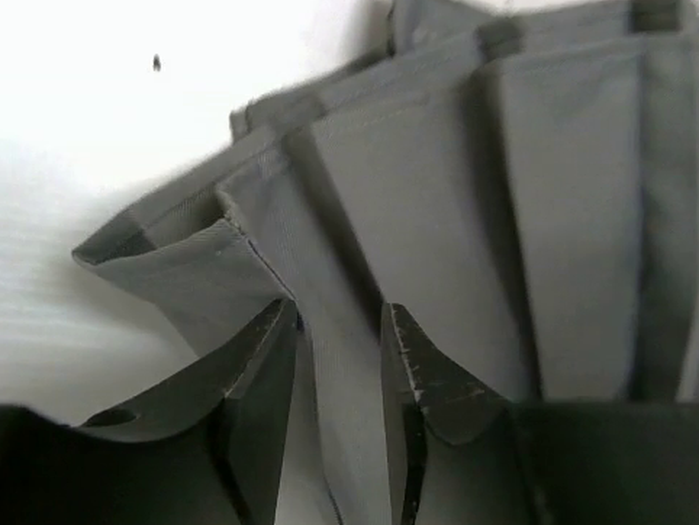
What distance separates the table at pixel <79, 15> from the camera? Tell me briefly.
186 mm.

Can you tell how far the clothing at pixel <557, 202> is from the camera? Answer in a sentence.
It's roughly 225 mm from the lens.

Please tell me the depth of the spot at pixel <123, 415> as seen from the camera. Answer in a sentence.
The camera is 76 mm from the spot at pixel <123, 415>.

What is the depth value of the spot at pixel <13, 39>? Tell me briefly.
Close to 179 mm.

How far is the spot at pixel <392, 350> from me, looking through this camera? Answer in a sentence.
It's 110 mm away.

